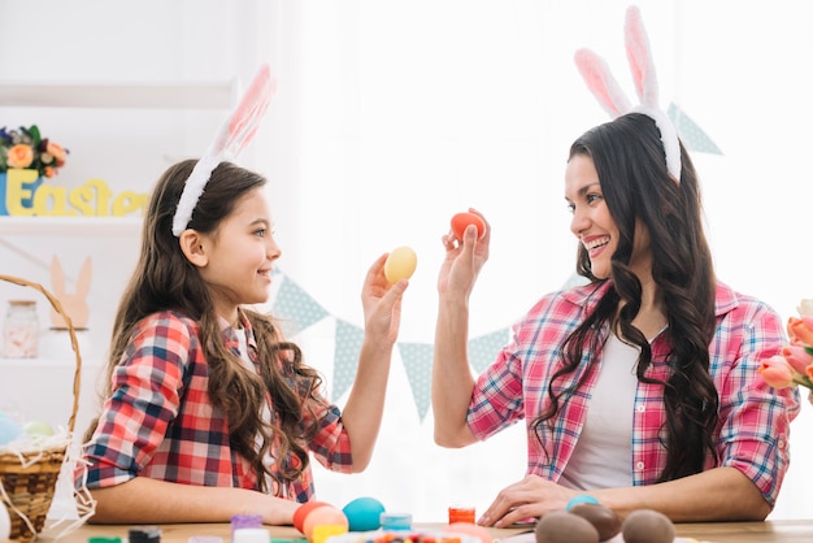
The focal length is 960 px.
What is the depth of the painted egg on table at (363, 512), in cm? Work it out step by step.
Edge pixels: (342, 510), (385, 510)
True size: about 5.2 cm
Size in pixels = 385 - 342 = 43 px
Depth = focal length * true size / size in pixels = 960 * 5.2 / 43 = 116.1 cm
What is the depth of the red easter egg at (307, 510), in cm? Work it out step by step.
Edge pixels: (295, 528), (323, 501)
True size: about 4.7 cm
Size in pixels = sqrt((323 - 295)^2 + (528 - 501)^2) = 39 px
Depth = focal length * true size / size in pixels = 960 * 4.7 / 39 = 115.7 cm
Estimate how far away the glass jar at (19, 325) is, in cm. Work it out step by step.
Edge pixels: (24, 299), (18, 358)
True size: about 15.5 cm
Size in pixels = sqrt((24 - 18)^2 + (358 - 299)^2) = 59 px
Depth = focal length * true size / size in pixels = 960 * 15.5 / 59 = 252.2 cm
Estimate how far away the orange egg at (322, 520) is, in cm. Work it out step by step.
Edge pixels: (302, 529), (347, 519)
True size: about 5.5 cm
Size in pixels = sqrt((347 - 302)^2 + (529 - 519)^2) = 46 px
Depth = focal length * true size / size in pixels = 960 * 5.5 / 46 = 114.8 cm
